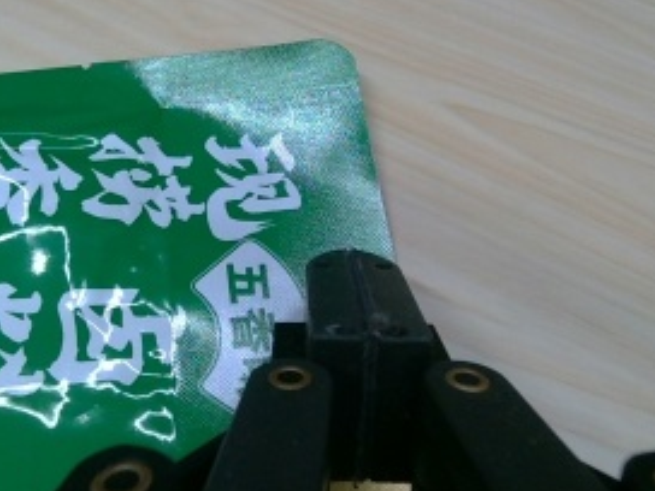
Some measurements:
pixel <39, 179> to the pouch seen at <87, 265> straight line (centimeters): 2.5
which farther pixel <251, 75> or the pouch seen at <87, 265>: pixel <251, 75>
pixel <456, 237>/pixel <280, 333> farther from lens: pixel <456, 237>
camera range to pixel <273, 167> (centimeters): 12.7
